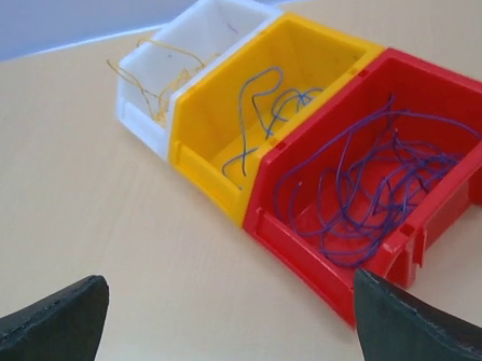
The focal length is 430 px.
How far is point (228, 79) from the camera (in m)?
0.398
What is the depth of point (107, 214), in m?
0.449
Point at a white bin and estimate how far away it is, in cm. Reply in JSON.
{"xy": [223, 19], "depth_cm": 48.4}
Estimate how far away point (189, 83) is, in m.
0.395
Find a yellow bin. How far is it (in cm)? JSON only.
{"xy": [314, 55], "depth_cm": 40.5}
